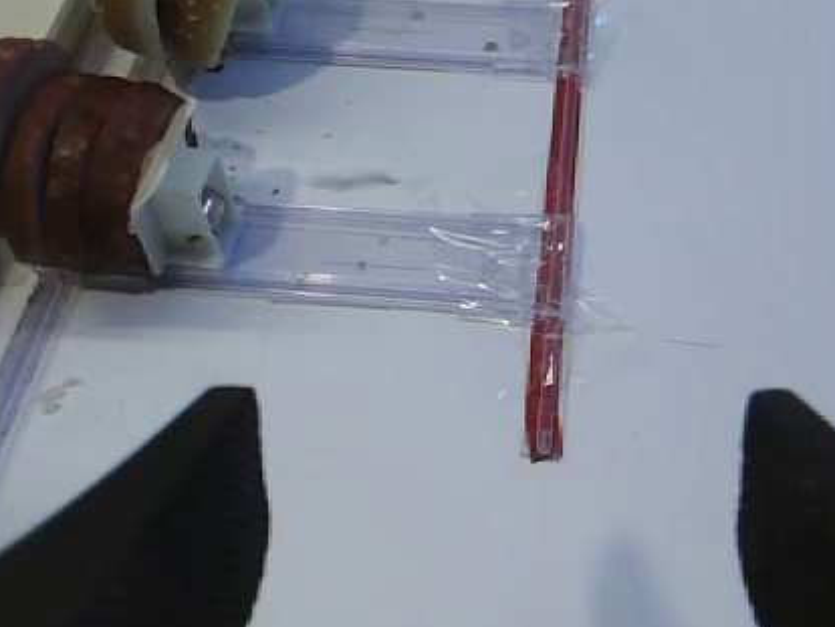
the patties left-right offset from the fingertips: 13.2 cm to the left
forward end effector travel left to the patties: 17.9 cm
